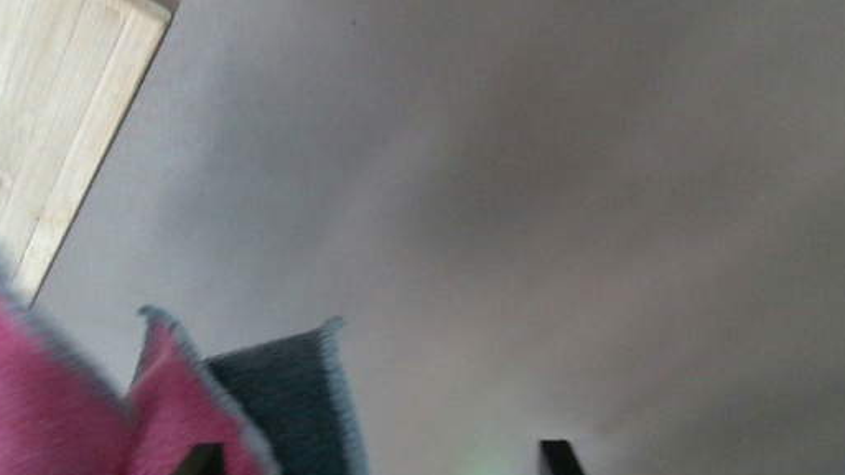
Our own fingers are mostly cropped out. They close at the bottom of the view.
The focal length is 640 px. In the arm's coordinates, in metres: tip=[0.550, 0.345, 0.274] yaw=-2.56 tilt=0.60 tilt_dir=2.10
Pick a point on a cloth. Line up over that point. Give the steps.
Cloth: at (56, 454)
Spot straight below the gripper: (417, 19)
Offset right in the picture ≈ -0.090 m
Offset up in the picture ≈ -0.008 m
Picture right, in the arm's axes = (cos(yaw), sin(yaw)) = (cos(-2.56), sin(-2.56)) = (-0.836, -0.549)
Picture up, in the arm's axes = (-sin(yaw), cos(yaw)) = (0.549, -0.836)
Move = offset right · picture right + offset up · picture up = -0.090 · (-0.836, -0.549) + (-0.008) · (0.549, -0.836) = (0.071, 0.056) m
New position = tip + move = (0.550, 0.345) + (0.071, 0.056) = (0.621, 0.401) m
Length of the move = √(0.071² + 0.056²) = 0.090 m
Lined up to begin with (within 0.02 m)? 0.090 ≥ 0.02, so no
